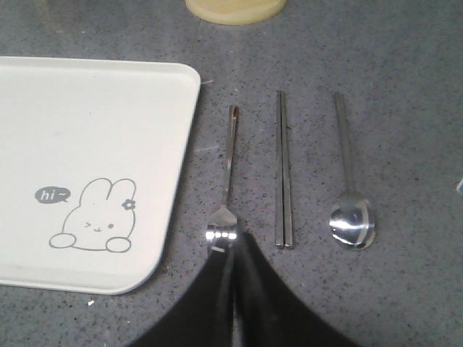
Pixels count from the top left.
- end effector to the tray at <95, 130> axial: 0.257 m
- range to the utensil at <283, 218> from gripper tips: 0.189 m
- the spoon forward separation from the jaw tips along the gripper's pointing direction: 0.169 m
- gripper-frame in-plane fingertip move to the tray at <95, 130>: left by 0.142 m, then down by 0.025 m
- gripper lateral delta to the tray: left by 0.142 m
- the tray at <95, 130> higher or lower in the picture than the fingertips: higher
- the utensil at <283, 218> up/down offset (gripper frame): down by 0.076 m
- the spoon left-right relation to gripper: right
